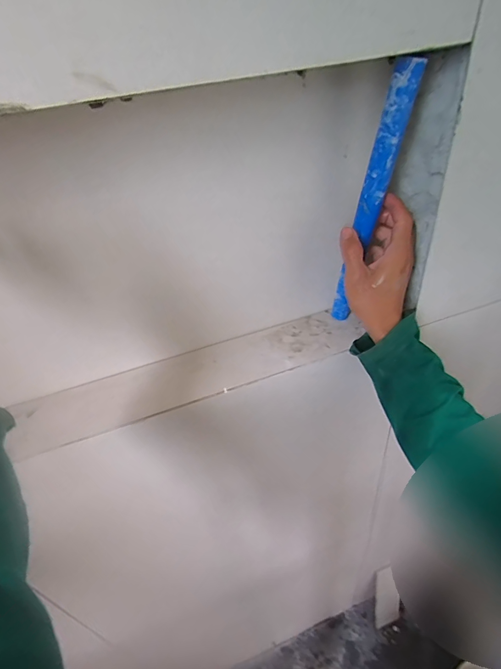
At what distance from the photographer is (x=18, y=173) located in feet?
1.067

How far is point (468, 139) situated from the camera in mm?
445

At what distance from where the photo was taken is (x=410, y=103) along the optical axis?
12.40 inches

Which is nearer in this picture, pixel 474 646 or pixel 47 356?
pixel 47 356

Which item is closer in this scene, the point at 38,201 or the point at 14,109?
the point at 14,109

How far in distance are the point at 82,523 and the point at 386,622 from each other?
1.188 meters

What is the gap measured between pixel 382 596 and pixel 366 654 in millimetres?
170

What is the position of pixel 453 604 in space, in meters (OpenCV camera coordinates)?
(0.640, 0.853, 1.126)

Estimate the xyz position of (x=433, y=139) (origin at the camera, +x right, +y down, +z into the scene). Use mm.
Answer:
(188, -200, 366)

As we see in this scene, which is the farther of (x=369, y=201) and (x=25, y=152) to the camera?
(x=369, y=201)

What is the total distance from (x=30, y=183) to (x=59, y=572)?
566 mm

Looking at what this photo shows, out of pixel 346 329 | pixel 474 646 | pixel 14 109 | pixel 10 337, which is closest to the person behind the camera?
pixel 14 109

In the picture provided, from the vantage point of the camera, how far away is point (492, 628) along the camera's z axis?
1081mm

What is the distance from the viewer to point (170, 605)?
73.3cm

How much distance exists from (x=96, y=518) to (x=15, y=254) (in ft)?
1.207

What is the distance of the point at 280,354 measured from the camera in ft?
1.526

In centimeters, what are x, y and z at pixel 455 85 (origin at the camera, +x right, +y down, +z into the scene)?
(18.9, -22.9, 32.8)

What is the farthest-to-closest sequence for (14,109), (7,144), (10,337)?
(10,337) → (7,144) → (14,109)

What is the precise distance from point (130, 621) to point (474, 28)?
102.4 cm

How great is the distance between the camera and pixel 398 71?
1.014 ft

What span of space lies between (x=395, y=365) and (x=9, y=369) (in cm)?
43.0

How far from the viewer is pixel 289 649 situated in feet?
3.779

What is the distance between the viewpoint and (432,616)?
1.139 meters
